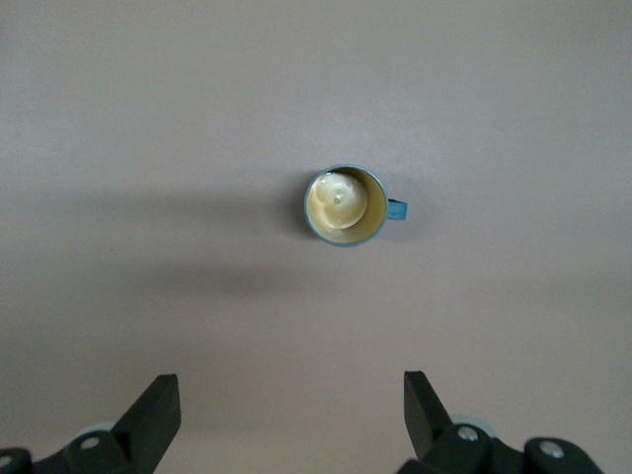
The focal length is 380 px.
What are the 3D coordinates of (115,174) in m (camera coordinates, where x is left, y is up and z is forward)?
(0.241, 0.076, 0.450)

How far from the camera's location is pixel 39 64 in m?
0.426

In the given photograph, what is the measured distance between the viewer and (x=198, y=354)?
19.36 inches

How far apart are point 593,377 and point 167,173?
61.3 cm

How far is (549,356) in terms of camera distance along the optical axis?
1.651ft

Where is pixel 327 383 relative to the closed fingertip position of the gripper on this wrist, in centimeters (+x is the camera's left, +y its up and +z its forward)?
(-2.2, -13.2, 33.9)

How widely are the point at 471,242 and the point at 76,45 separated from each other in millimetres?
514

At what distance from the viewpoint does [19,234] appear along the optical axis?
0.459 m

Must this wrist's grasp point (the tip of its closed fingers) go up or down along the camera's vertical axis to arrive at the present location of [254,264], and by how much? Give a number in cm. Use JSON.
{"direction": "up", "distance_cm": 2.8}

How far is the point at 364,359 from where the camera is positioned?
1.634ft

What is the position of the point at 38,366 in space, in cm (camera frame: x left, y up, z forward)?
(36.3, -16.6, 49.0)

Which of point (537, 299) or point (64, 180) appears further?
point (537, 299)

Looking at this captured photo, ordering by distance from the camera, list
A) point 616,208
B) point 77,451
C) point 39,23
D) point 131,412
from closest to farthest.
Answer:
point 77,451
point 131,412
point 39,23
point 616,208

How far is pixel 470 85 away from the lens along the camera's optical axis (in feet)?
1.446

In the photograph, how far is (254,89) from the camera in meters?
0.436

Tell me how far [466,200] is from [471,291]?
0.382 feet

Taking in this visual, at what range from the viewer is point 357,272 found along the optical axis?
478 mm

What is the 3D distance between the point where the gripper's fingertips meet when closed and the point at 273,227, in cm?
31.4

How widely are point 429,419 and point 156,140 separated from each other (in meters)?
0.432

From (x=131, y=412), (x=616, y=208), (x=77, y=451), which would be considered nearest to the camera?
(x=77, y=451)

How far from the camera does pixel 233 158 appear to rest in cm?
45.0

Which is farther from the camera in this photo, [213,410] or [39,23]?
[213,410]

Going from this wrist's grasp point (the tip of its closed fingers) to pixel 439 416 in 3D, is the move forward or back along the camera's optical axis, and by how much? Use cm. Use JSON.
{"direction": "back", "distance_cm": 4.9}

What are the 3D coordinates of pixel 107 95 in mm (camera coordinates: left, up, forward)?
(242, 164, 434)

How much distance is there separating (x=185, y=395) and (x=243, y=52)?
0.433 meters

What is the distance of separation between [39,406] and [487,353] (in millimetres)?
594
